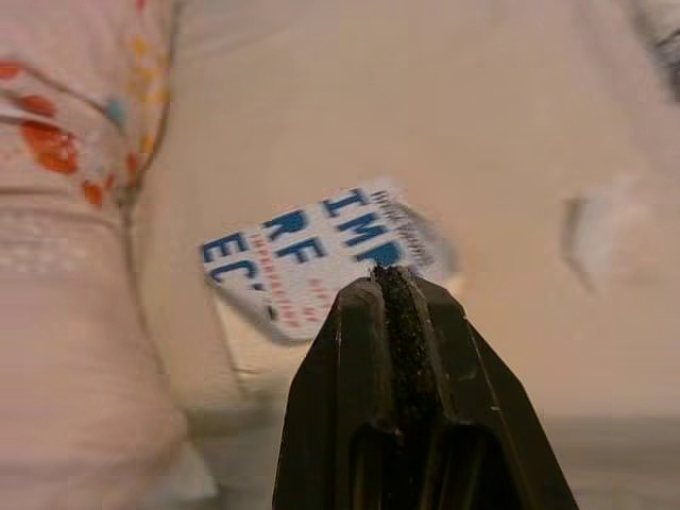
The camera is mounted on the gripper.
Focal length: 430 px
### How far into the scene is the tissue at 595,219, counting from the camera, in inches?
14.8

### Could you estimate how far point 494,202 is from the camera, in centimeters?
40.0

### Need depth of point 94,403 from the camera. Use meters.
0.241

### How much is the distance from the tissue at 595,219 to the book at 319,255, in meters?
0.243

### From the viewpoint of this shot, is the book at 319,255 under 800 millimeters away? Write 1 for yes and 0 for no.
1

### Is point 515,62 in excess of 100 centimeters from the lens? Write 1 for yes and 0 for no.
0

